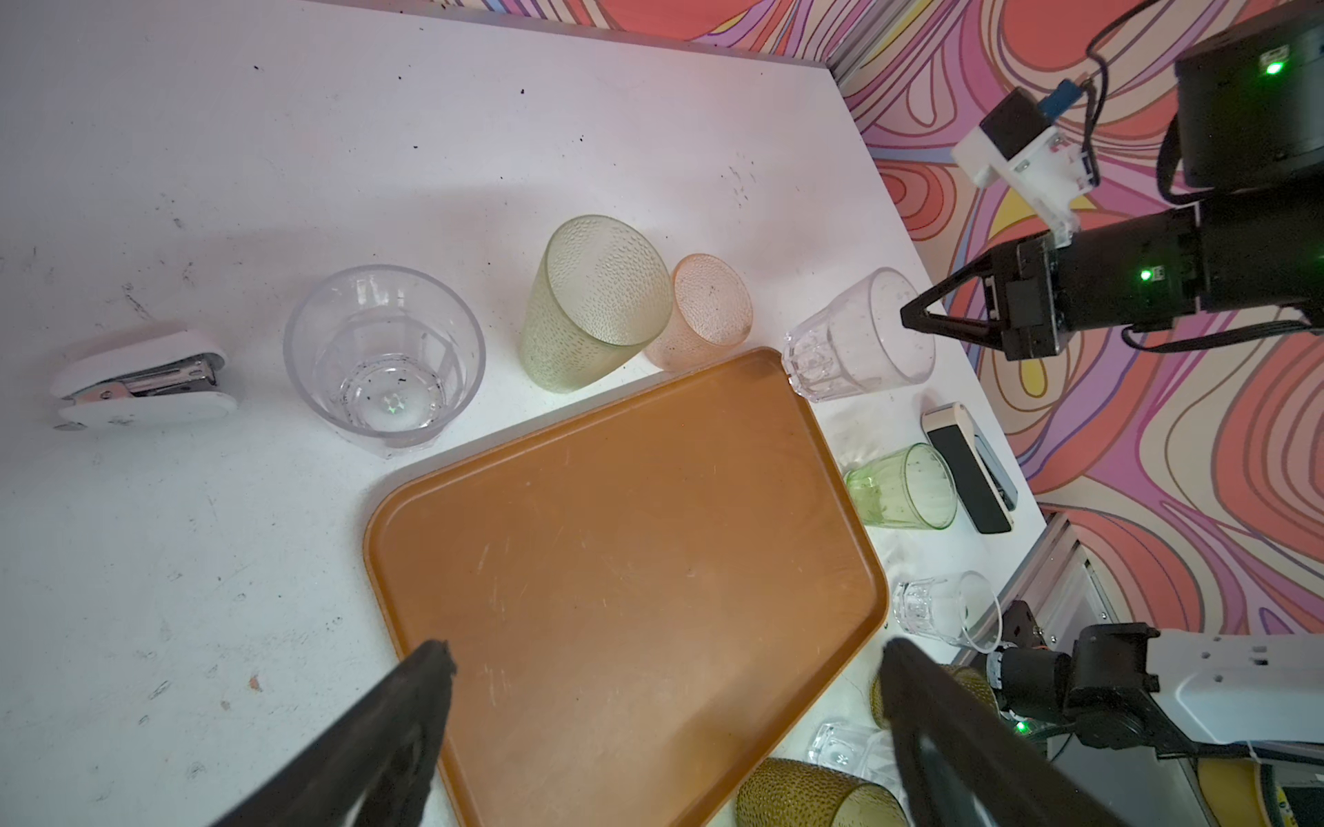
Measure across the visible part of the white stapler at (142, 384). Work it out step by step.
Real size: about 3.8 cm
Edge pixels: (137, 342), (147, 424)
Size in the image = sqrt((147 - 137)^2 + (424 - 342)^2) = 83 px
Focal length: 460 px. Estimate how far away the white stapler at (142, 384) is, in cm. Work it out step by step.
Distance = focal length * real size / size in the image = 460 * 3.8 / 83 = 21.1 cm
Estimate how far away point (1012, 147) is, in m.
0.282
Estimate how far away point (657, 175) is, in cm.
46.4
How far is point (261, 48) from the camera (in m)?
0.315
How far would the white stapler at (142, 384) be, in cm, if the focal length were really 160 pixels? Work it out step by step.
Distance = focal length * real size / size in the image = 160 * 3.8 / 83 = 7.3 cm
